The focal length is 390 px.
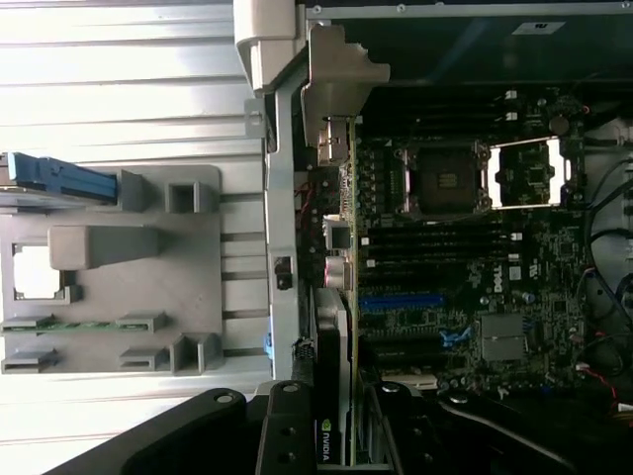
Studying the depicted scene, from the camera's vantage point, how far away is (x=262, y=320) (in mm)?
401

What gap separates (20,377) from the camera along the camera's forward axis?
1.314 feet

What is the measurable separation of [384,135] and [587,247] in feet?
0.77

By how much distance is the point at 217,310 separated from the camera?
1.306 ft

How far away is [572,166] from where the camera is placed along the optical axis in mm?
389

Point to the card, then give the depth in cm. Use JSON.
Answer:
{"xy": [341, 316], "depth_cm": 13.7}

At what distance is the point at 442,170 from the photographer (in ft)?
1.25

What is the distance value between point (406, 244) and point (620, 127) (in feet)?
0.87

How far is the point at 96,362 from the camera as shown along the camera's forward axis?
396 millimetres

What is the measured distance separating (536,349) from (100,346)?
1.461 feet

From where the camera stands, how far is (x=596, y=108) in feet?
1.31

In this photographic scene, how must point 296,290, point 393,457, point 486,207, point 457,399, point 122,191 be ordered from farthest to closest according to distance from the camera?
point 486,207, point 122,191, point 296,290, point 457,399, point 393,457

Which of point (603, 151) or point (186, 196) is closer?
point (186, 196)

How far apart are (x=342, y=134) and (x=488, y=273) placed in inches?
12.01

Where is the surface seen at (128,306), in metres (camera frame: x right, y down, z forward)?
(-0.191, 0.065, 0.395)

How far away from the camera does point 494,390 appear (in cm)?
39.4

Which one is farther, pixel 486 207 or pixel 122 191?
pixel 486 207

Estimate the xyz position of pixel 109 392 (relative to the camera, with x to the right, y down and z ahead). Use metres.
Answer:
(-0.215, 0.157, 0.401)
